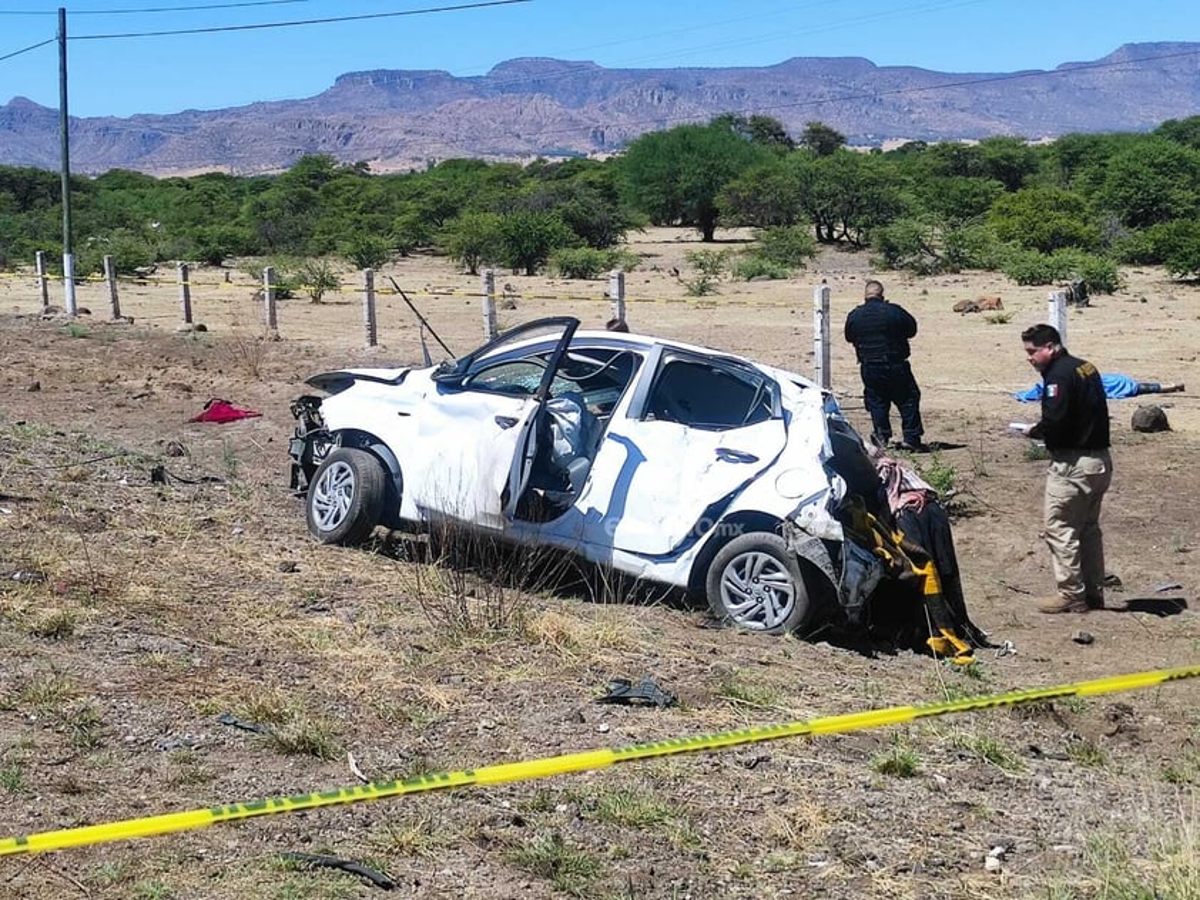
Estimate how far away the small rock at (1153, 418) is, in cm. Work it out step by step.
Edges: (1130, 420), (1168, 420)
Actual span: about 34.5 cm
Apparent span = 1168 - 1130 = 38 px
Focal length: about 1640 px
Depth = focal length * actual span / apparent span = 1640 * 34.5 / 38 = 1488.9 cm
